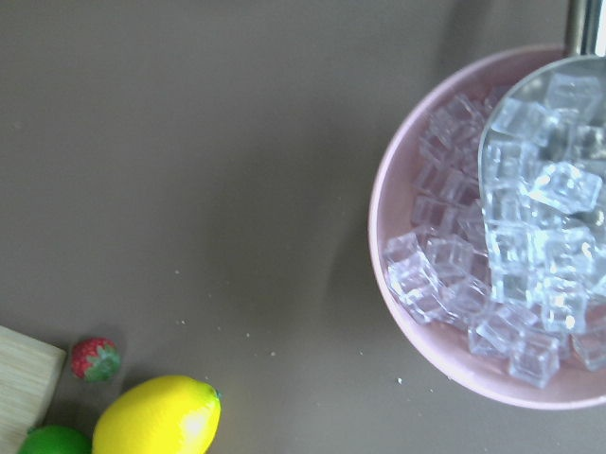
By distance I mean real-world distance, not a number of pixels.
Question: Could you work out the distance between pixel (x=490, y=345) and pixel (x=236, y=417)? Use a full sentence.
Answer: As the crow flies, pixel (x=490, y=345) to pixel (x=236, y=417) is 19.5 centimeters.

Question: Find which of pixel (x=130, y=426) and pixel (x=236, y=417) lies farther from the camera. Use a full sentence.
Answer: Comparing how far pixel (x=130, y=426) and pixel (x=236, y=417) are from the camera, the farther is pixel (x=236, y=417).

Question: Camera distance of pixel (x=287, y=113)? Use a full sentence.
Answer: Along the camera's viewing axis, pixel (x=287, y=113) is 33.7 centimeters out.

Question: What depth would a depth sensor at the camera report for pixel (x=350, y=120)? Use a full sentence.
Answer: Pixel (x=350, y=120) lies at roughly 33.6 centimeters from the camera.

